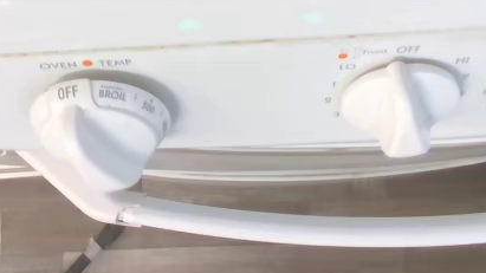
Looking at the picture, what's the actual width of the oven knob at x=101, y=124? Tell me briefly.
0.054 m wide.
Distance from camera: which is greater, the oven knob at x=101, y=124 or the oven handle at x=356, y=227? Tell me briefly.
The farther one is the oven handle.
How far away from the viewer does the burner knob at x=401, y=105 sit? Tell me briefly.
About 0.286 m.
